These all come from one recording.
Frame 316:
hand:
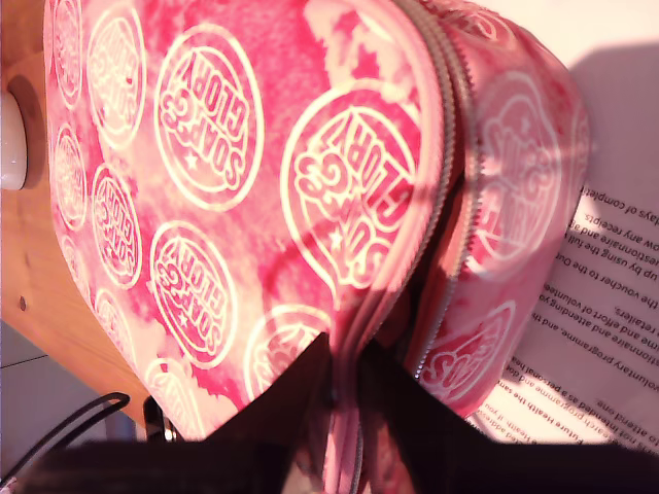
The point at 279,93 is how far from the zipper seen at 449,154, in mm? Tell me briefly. Close to 54 mm.
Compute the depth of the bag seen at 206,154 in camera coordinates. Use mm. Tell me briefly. Around 161 mm.
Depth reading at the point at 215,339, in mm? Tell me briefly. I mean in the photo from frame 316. Close to 175 mm.
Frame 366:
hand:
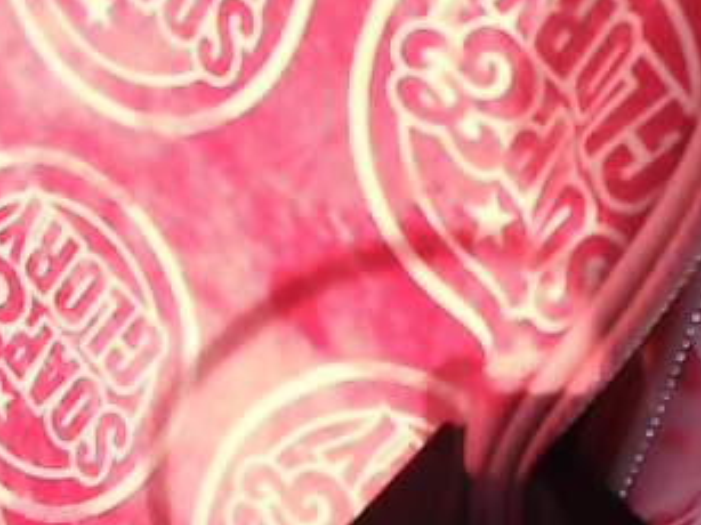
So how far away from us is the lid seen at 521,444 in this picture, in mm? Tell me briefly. 114 mm or so.
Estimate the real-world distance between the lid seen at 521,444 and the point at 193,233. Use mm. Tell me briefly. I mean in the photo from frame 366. approx 68 mm
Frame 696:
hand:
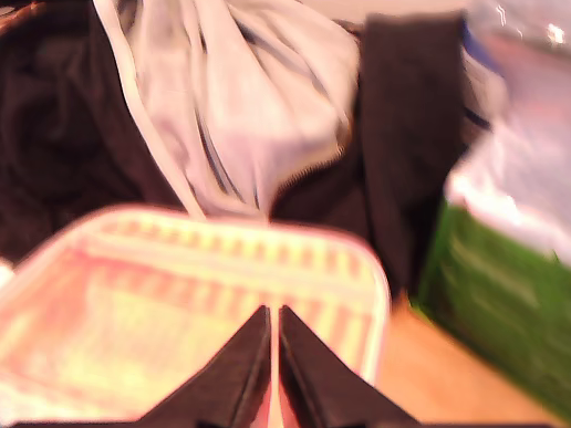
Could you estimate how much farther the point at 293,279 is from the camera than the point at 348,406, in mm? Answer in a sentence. I'd say 285 mm.
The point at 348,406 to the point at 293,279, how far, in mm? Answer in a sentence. It's about 285 mm.
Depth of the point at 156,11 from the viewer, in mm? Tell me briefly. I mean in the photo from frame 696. Somewhere near 436 mm.
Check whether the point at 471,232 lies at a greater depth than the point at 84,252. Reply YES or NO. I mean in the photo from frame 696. NO
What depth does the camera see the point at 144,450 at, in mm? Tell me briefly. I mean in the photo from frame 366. Estimated at 165 mm.
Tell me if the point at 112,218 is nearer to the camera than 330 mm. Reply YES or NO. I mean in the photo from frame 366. YES
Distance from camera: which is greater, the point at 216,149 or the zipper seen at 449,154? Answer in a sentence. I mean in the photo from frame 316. I'd go with the point at 216,149.
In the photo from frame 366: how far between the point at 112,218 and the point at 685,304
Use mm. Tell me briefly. approx 96 mm
